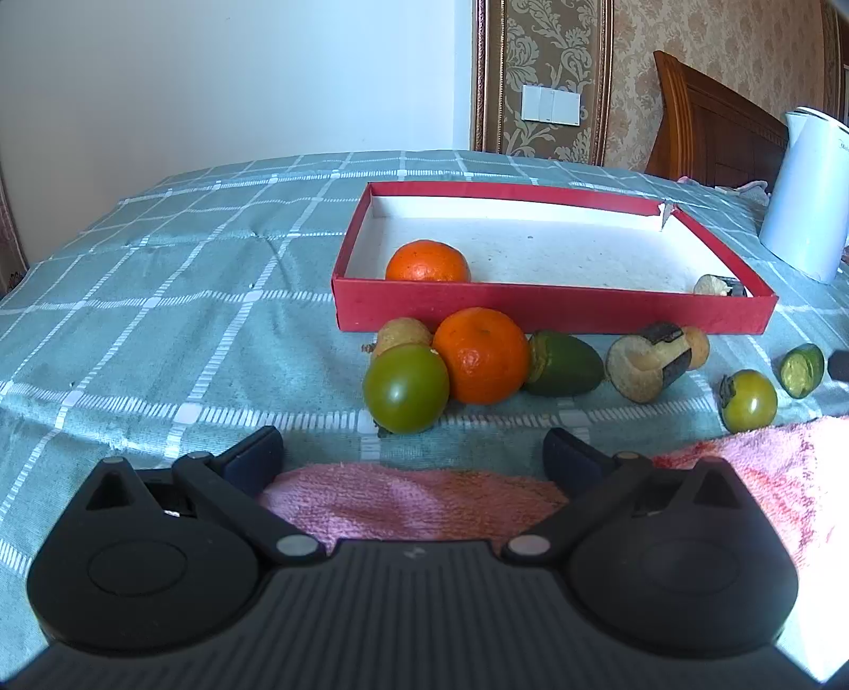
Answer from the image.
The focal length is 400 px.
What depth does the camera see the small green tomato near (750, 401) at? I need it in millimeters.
137
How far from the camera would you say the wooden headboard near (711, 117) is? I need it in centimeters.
87.6
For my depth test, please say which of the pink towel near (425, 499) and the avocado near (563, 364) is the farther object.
avocado
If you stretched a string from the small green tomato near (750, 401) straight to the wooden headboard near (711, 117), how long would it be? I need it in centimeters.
133.7
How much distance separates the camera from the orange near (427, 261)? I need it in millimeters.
201
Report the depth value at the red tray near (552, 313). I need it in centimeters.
20.4
